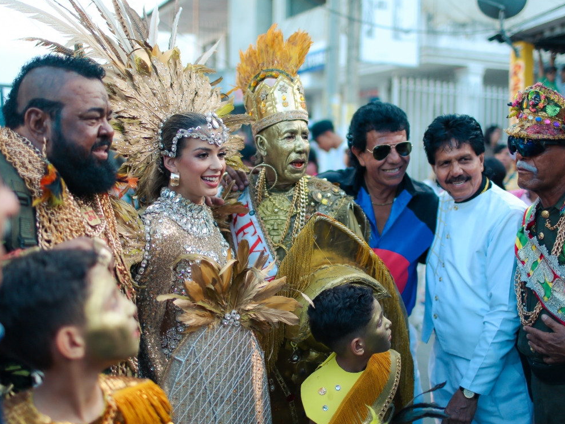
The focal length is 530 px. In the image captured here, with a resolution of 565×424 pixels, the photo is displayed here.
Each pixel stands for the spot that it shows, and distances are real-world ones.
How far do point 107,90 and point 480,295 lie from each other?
219cm

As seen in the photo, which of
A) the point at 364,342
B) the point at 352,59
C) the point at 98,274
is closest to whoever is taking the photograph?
the point at 98,274

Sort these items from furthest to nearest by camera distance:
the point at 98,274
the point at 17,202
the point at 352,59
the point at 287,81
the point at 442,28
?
the point at 442,28, the point at 352,59, the point at 287,81, the point at 17,202, the point at 98,274

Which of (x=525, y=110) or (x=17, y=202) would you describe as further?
(x=525, y=110)

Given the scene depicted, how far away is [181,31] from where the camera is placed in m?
15.3

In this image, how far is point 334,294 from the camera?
7.87ft

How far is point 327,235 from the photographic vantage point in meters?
2.67

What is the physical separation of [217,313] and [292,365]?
2.67 feet

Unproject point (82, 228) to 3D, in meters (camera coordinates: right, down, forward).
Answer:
(-0.75, 0.06, 2.02)

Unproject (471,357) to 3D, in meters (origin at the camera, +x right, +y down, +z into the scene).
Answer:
(0.99, 0.76, 2.77)

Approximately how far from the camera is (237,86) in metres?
3.50

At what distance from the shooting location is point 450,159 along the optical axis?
290 cm

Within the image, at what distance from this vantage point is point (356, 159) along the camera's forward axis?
3.63 meters

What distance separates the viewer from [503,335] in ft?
8.62

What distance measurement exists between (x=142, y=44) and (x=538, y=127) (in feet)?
6.59

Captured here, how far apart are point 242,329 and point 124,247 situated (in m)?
0.62

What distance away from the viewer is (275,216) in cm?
320

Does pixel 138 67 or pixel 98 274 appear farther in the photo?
pixel 138 67

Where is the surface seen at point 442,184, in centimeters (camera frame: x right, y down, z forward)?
(90, -16, 298)

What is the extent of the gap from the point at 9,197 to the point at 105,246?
2.29 ft

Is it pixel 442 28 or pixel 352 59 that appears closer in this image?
pixel 352 59

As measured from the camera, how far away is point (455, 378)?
2.88 meters

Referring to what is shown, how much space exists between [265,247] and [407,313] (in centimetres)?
97
